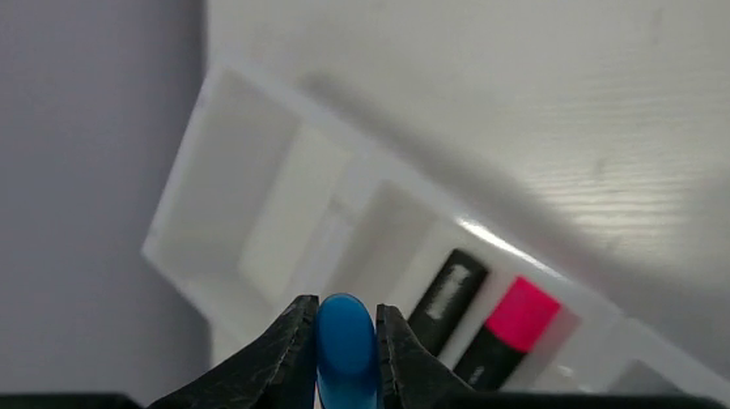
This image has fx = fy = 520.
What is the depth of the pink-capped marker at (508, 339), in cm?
25.5
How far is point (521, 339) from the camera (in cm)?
25.9
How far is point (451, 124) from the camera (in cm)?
29.1
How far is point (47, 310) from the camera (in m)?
0.35
